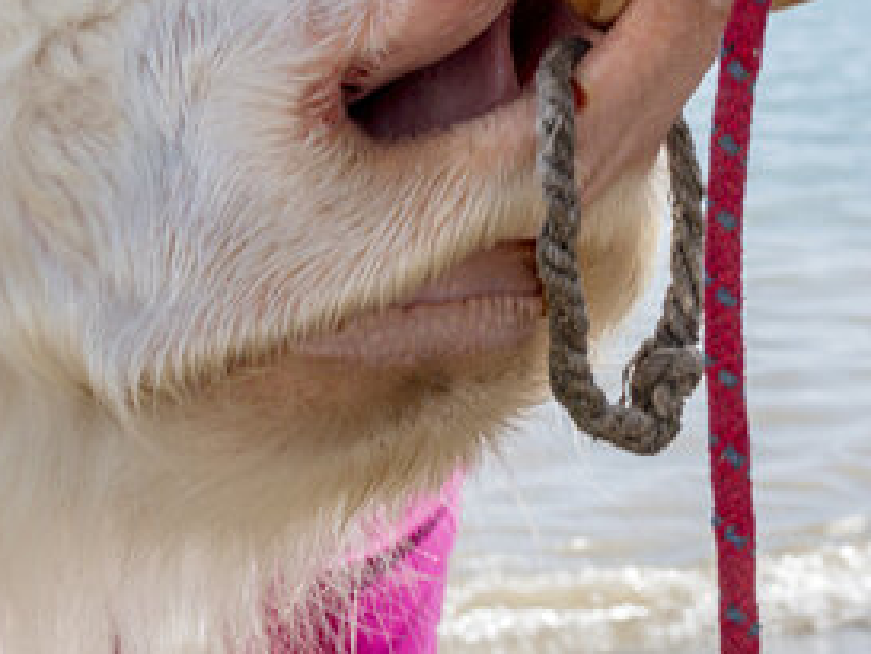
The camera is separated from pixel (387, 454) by 1192 mm.
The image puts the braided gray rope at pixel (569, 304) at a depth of 1130 mm.
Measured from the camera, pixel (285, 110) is 1123 mm away.
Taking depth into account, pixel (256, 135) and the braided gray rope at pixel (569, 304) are 124 mm apart.
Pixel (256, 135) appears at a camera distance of 1127 mm.
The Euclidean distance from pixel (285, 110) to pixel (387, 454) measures 148 mm.
